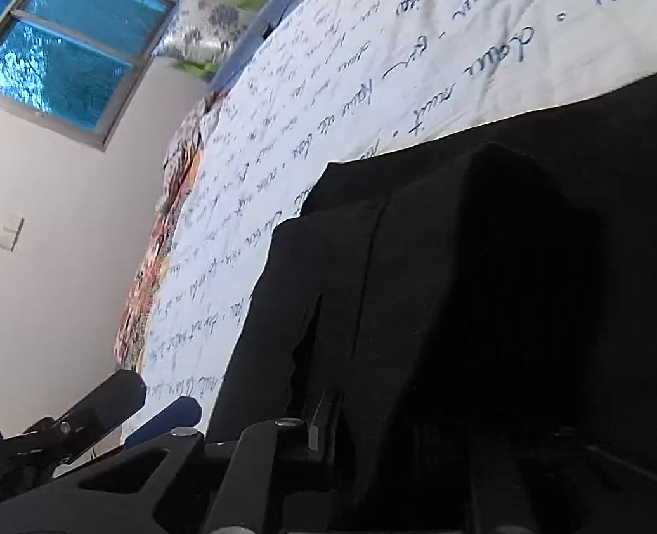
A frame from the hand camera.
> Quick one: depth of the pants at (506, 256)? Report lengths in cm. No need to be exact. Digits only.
11
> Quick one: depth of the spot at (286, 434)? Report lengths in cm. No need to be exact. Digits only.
9
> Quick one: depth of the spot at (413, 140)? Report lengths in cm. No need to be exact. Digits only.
25
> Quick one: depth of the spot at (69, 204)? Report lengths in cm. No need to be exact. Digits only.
224
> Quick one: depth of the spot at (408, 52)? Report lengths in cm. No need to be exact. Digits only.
30
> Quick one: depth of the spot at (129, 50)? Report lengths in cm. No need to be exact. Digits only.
246
